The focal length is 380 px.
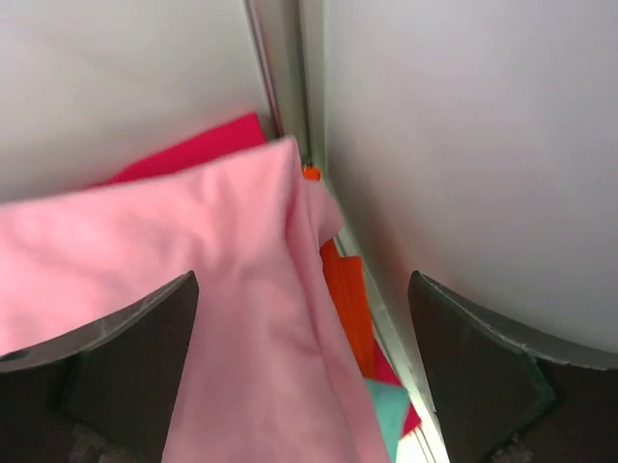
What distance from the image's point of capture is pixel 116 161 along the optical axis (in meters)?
0.240

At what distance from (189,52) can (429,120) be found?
134mm

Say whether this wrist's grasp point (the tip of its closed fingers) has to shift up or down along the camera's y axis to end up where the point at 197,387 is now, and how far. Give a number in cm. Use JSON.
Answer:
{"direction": "down", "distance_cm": 4.1}

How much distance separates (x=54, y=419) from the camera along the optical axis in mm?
66

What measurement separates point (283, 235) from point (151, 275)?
2.44 inches

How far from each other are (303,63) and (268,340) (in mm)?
135

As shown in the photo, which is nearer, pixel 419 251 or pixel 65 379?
pixel 65 379

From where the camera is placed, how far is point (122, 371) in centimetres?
8.9

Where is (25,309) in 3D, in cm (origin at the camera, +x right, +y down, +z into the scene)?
(-12.7, 3.4, 16.8)

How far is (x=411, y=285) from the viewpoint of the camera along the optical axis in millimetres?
148

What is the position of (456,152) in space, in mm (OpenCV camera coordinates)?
(41, -22, 103)

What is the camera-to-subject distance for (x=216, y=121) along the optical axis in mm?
241

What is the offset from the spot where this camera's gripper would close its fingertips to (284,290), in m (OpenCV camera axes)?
(-0.008, 0.004, 0.013)

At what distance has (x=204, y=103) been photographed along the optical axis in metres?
0.222

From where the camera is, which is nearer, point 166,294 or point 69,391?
point 69,391

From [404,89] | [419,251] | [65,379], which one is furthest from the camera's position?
[419,251]

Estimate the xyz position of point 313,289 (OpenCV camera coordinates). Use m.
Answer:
(0.003, 0.025, 0.167)

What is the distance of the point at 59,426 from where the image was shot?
6.7cm

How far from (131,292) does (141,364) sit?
3.04 inches

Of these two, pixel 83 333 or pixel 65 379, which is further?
pixel 83 333

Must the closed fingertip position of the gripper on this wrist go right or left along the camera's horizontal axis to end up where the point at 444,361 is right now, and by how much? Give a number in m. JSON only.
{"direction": "right", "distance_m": 0.043}

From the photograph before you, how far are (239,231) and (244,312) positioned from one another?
3.7 centimetres

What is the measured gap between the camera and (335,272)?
21.0cm

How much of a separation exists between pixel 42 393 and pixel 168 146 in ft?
0.675

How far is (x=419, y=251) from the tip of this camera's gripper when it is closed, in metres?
0.053

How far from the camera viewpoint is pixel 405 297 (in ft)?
0.687

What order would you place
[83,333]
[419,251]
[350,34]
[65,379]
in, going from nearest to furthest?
[65,379], [83,333], [350,34], [419,251]
